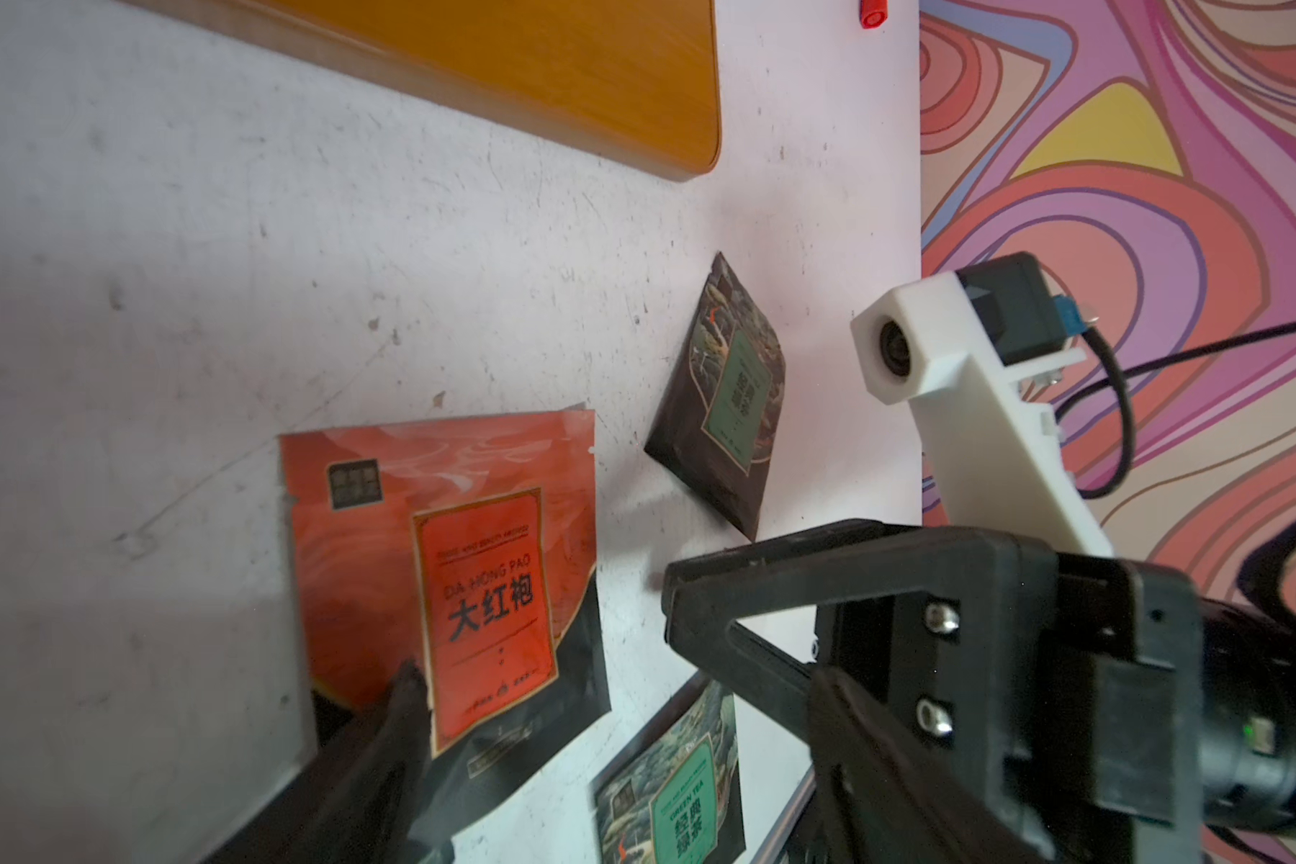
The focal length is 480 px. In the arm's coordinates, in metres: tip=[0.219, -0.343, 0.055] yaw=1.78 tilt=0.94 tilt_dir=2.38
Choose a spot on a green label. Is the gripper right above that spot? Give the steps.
Green label: at (685, 802)
Where the gripper would land: (503, 641)
Offset right in the picture ~ 0.079 m
Offset up in the picture ~ -0.080 m
Picture right, in the arm's axes = (cos(yaw), sin(yaw)) = (cos(1.78), sin(1.78)) = (-0.208, 0.978)
Picture up, in the arm's axes = (-sin(yaw), cos(yaw)) = (-0.978, -0.208)
Move = offset right * picture right + offset up * picture up = 0.079 * (-0.208, 0.978) + (-0.080) * (-0.978, -0.208) = (0.062, 0.094) m
Goal = tip + move = (0.219, -0.343) + (0.062, 0.094) = (0.281, -0.249) m
Length of the move = sqrt(0.062**2 + 0.094**2) = 0.113 m
Lined up (within 0.02 m)? 0.113 >= 0.02, so no
